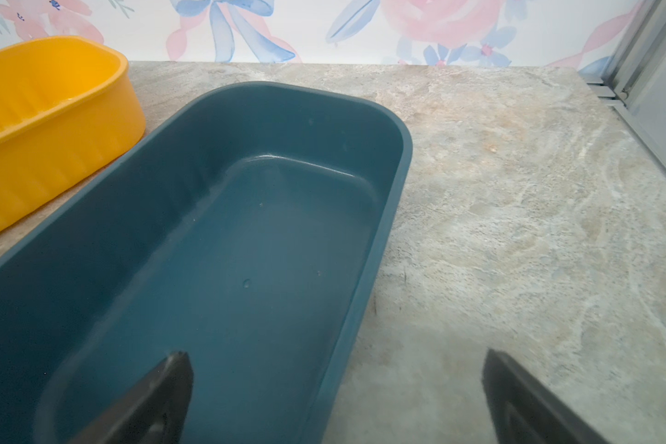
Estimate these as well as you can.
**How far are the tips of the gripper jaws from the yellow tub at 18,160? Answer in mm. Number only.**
274

